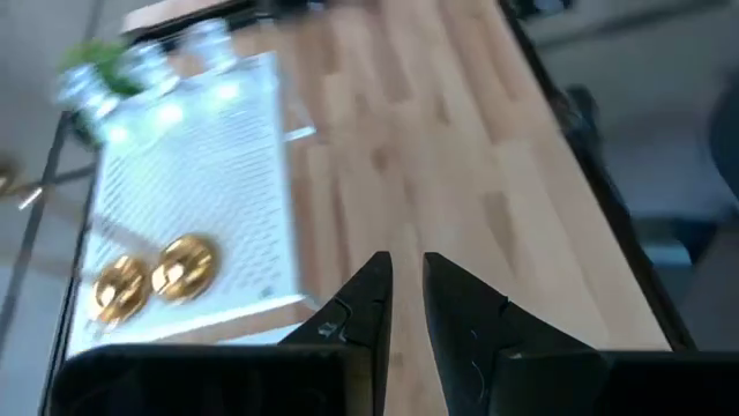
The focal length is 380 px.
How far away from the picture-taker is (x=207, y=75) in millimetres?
472

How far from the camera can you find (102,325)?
13.54 inches

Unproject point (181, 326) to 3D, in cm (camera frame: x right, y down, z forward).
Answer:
(-17.2, 10.4, 33.5)

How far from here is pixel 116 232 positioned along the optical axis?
1.293ft

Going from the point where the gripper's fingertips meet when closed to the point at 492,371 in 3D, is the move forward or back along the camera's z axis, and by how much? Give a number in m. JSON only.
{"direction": "back", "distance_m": 0.051}

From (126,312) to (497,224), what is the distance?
414mm

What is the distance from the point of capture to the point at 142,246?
37.9 cm

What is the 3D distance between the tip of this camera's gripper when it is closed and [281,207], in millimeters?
275

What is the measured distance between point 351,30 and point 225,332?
57.1 centimetres

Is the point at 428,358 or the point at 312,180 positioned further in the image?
the point at 312,180

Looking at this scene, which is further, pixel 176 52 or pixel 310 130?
pixel 176 52

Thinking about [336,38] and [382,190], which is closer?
[382,190]

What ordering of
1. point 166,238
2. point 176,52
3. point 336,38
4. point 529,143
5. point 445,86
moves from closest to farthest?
1. point 166,238
2. point 529,143
3. point 445,86
4. point 336,38
5. point 176,52

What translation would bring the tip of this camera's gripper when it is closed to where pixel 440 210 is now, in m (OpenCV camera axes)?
(0.081, -0.020, 0.389)

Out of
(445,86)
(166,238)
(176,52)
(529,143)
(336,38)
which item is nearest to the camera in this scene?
(166,238)

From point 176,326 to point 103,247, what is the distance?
135 mm

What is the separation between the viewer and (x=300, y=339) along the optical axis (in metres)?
0.062

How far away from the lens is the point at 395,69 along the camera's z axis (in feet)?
2.047

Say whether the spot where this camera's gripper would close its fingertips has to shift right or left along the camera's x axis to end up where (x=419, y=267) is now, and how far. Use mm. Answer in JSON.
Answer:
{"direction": "right", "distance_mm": 50}

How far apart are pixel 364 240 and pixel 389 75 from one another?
0.293m

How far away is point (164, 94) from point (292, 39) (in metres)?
0.357

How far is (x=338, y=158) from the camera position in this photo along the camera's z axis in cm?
56.8

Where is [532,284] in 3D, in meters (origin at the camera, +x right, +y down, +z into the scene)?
(0.187, 0.086, 0.434)

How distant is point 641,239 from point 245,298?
0.444 metres

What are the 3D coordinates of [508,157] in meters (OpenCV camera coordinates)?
(0.187, -0.073, 0.511)

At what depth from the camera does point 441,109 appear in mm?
570

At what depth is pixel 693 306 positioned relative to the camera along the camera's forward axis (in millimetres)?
398
